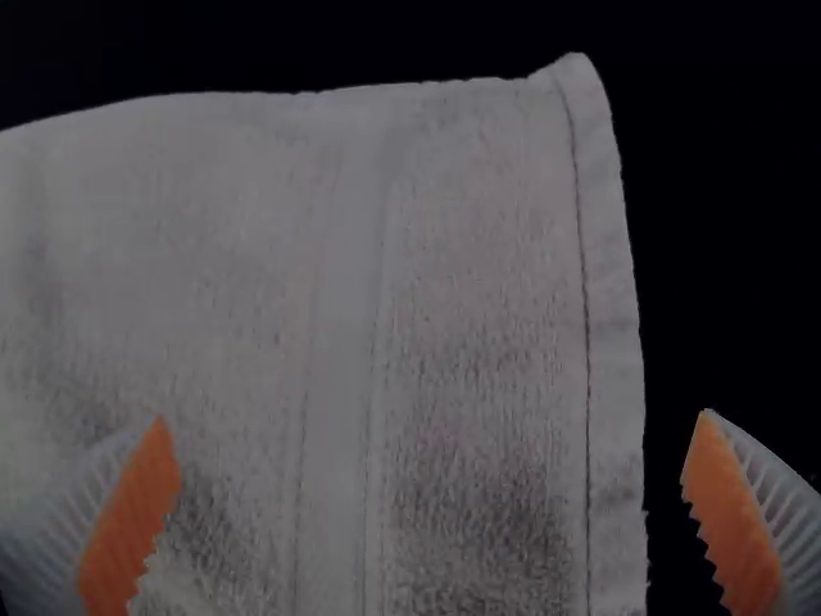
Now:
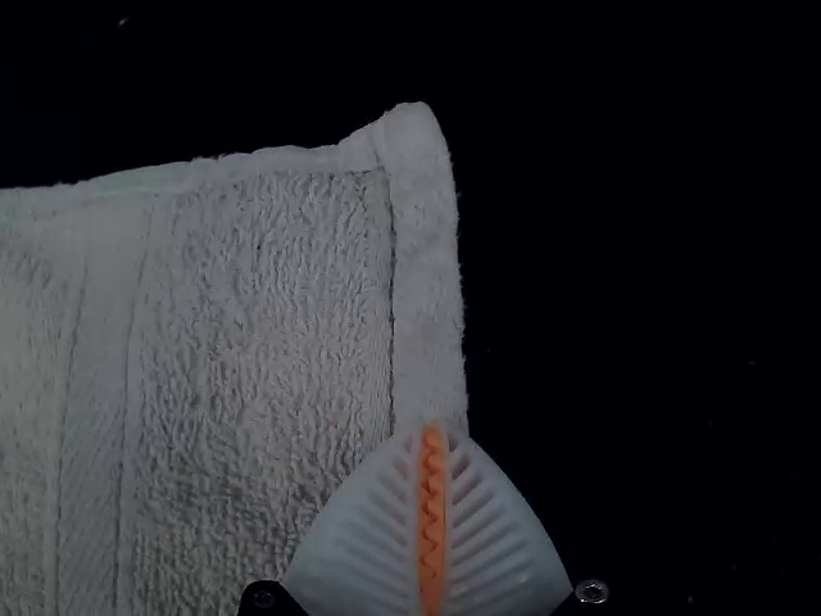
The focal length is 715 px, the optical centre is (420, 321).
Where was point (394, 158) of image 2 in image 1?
[561, 86]
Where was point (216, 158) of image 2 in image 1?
[440, 82]
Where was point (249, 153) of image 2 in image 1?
[464, 80]
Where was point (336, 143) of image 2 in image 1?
[522, 76]
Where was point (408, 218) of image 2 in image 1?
[574, 118]
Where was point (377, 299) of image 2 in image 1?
[560, 159]
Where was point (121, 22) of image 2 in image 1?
out of view
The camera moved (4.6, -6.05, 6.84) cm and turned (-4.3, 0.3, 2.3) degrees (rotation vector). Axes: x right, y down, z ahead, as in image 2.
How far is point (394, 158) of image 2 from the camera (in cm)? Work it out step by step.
In image 1: (561, 86)
Lens distortion: too large to triangulate
Depth ~ 13.7 cm
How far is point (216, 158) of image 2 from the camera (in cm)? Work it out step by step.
In image 1: (440, 82)
Lens distortion: too large to triangulate
Depth ~ 14.7 cm
